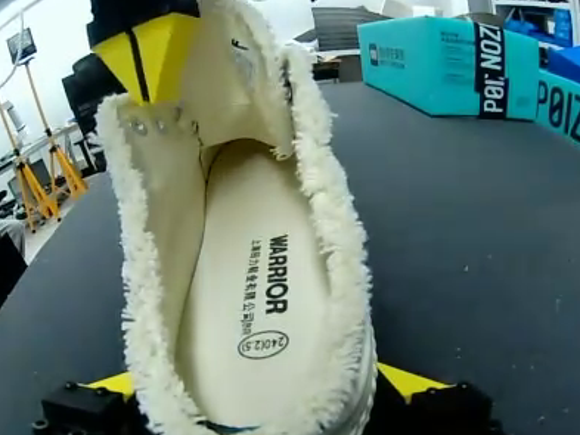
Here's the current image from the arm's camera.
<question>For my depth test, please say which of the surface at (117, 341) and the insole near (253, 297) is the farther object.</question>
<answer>The surface at (117, 341), I'd say.</answer>
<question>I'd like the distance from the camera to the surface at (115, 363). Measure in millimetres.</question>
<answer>It's 120 millimetres away.</answer>
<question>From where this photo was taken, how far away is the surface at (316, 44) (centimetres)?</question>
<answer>About 258.3 centimetres.</answer>
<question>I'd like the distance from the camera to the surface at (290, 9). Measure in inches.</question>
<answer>It's about 100.3 inches away.</answer>
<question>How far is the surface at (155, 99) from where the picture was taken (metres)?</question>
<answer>It's 0.113 metres away.</answer>
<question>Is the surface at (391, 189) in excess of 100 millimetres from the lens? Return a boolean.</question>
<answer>True</answer>
